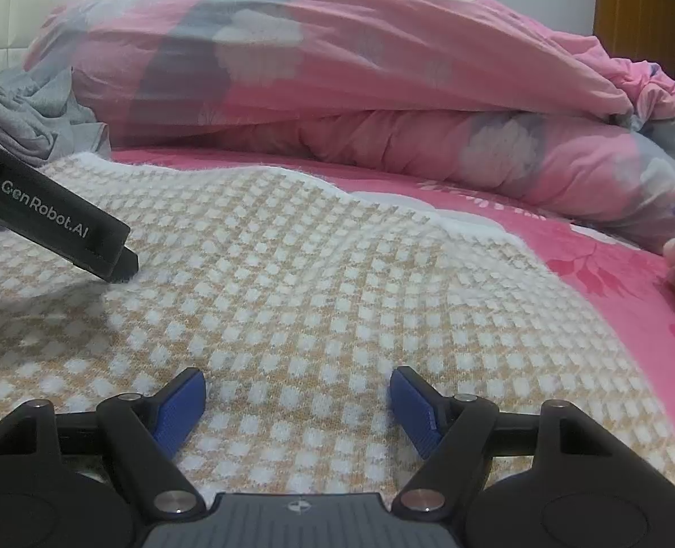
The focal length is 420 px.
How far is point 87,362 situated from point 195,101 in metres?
0.54

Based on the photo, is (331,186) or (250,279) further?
(331,186)

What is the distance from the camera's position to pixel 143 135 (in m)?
0.61

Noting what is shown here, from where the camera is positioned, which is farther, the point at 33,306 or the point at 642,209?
the point at 642,209

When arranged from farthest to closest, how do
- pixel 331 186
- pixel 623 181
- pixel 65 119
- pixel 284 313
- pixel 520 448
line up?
pixel 623 181 → pixel 65 119 → pixel 331 186 → pixel 284 313 → pixel 520 448

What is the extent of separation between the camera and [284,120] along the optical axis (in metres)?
0.63

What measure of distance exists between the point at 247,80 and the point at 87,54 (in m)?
0.30

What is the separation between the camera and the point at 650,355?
27.5 cm

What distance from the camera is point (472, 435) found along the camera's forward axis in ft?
0.26

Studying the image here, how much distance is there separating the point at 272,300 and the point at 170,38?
535mm

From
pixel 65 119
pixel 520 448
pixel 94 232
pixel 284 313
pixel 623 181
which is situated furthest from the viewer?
pixel 623 181

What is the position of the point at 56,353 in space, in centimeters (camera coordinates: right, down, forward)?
(-10.2, 2.9, 12.8)

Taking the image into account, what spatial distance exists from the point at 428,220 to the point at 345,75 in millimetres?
359

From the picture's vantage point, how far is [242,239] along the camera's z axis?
221mm

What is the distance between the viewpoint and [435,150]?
628 mm

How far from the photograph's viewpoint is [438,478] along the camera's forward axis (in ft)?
0.21

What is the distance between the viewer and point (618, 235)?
647 millimetres

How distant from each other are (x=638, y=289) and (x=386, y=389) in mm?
438

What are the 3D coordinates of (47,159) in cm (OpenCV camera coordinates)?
(-34.5, -14.1, 40.9)

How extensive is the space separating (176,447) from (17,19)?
141.3 cm

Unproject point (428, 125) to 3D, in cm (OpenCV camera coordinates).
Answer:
(14.4, -22.9, 62.0)

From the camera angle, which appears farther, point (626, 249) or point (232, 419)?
point (626, 249)

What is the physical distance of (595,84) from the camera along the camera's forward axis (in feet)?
1.84
